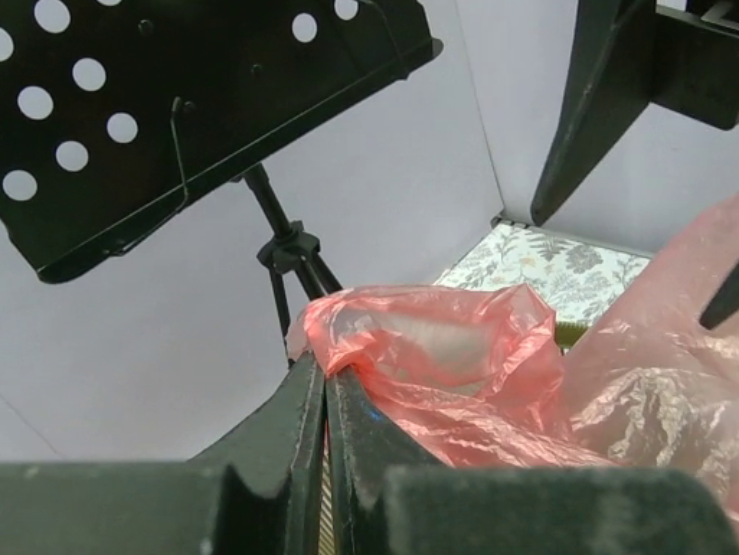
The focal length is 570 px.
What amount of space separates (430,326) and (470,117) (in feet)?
2.790

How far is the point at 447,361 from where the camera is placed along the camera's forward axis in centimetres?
15.2

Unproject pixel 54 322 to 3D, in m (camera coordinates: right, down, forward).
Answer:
(-0.341, 0.048, 0.585)

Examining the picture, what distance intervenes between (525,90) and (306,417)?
86.0 cm

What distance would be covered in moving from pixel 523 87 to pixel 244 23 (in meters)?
0.536

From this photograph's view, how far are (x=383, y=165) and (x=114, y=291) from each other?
16.70 inches

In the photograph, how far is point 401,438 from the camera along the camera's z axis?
0.290ft

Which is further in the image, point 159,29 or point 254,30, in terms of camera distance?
point 254,30

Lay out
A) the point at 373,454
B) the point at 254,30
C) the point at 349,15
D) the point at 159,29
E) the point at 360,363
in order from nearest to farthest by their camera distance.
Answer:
the point at 373,454 < the point at 360,363 < the point at 159,29 < the point at 254,30 < the point at 349,15

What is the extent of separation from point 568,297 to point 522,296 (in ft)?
2.322

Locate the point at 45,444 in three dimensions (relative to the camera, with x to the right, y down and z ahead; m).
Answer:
(-0.366, 0.189, 0.605)

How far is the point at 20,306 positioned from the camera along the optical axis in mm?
560

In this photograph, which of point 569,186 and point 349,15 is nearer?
point 569,186

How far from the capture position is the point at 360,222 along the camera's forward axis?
84.6 cm

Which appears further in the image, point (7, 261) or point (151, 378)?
point (151, 378)

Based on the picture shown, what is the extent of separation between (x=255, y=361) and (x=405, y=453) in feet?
2.334

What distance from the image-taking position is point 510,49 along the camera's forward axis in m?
0.840

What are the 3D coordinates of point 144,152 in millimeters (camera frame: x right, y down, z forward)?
(-176, -98, 434)

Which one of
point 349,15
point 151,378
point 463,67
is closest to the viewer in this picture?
point 349,15

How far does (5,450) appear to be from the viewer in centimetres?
57.8

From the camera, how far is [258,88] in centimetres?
46.5

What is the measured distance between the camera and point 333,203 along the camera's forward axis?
805 millimetres

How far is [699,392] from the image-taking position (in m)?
0.210
